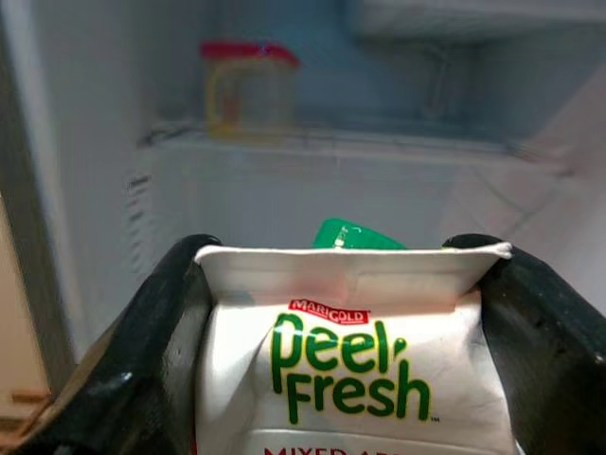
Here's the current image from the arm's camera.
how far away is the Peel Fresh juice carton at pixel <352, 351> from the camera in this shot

The camera sees the Peel Fresh juice carton at pixel <352, 351> at a depth of 6.8 cm.

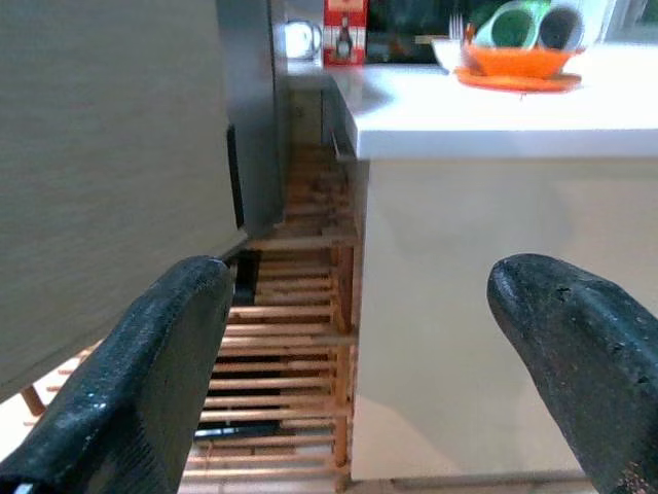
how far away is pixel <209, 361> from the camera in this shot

The camera sees pixel <209, 361> at a depth of 8.8 cm.

